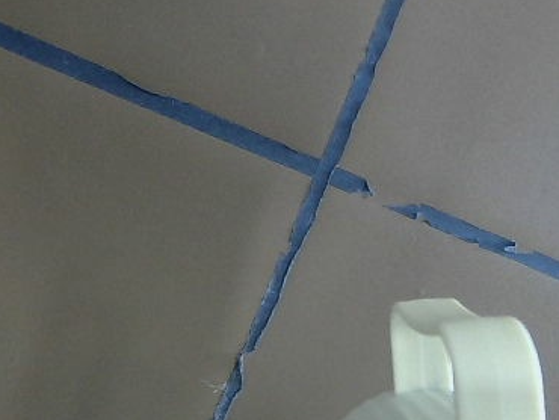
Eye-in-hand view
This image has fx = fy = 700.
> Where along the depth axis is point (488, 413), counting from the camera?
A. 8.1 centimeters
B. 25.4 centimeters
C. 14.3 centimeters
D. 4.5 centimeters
C
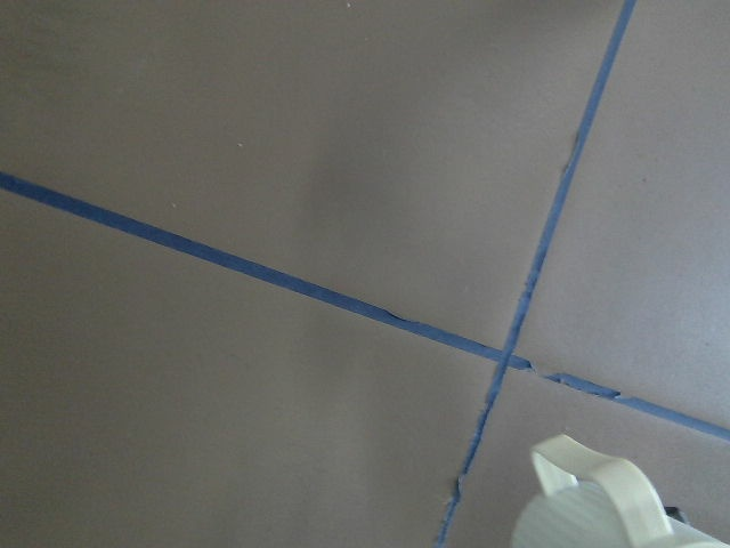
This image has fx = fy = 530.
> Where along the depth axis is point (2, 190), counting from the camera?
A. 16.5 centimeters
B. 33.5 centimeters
B
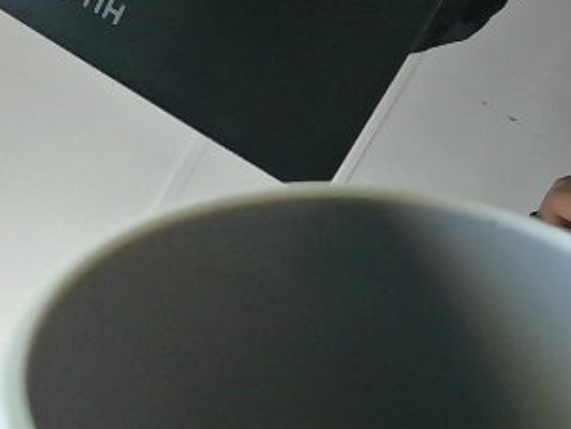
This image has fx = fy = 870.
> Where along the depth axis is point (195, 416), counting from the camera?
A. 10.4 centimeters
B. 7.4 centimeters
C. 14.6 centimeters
C
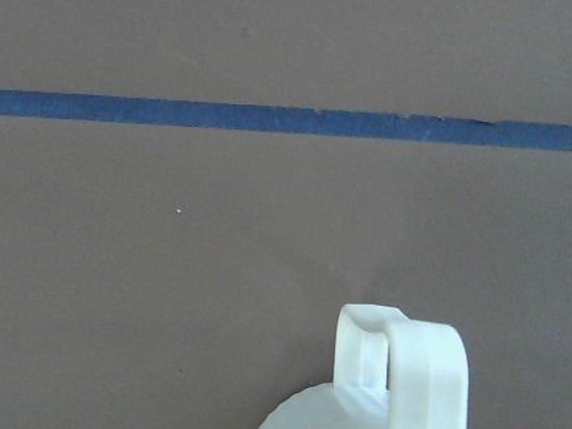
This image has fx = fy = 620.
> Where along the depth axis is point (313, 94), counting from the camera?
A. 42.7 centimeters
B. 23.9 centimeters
B
